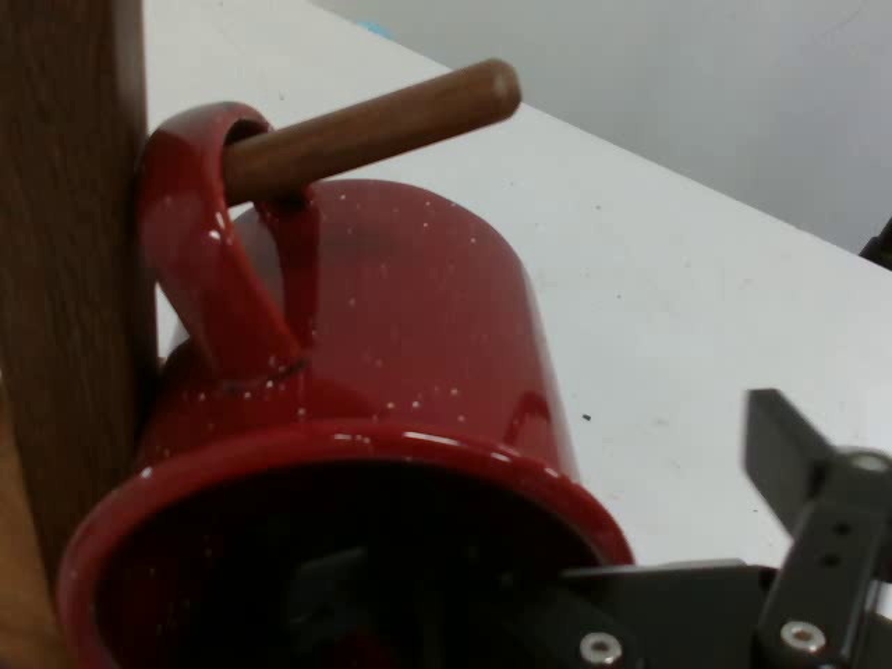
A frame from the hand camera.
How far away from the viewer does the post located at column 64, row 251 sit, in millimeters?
130 millimeters.
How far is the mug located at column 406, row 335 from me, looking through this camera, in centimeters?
The depth is 14.3 centimeters.
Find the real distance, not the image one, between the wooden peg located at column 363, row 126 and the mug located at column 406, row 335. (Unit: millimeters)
Around 36 millimeters.
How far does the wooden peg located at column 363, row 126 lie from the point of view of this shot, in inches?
5.1 inches from the camera.
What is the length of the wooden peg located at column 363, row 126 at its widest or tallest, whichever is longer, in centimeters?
That's around 4.8 centimeters.
